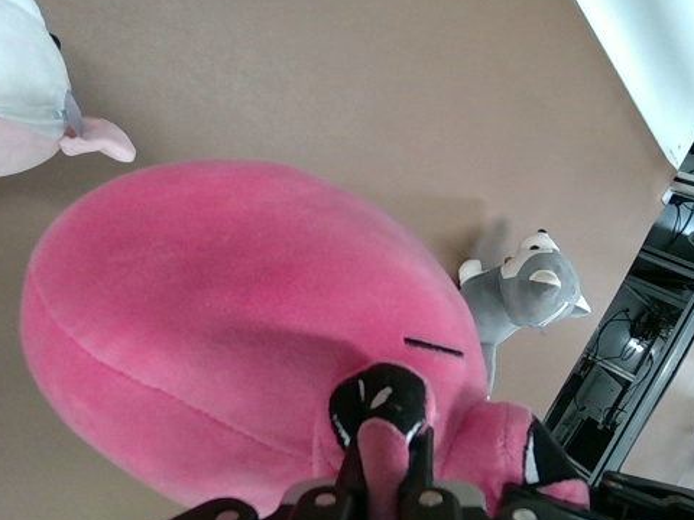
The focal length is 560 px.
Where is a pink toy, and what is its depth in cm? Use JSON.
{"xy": [234, 319], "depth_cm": 18.0}
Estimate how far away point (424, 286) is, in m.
0.20
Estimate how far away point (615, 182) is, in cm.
103.5
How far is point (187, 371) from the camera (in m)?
0.17
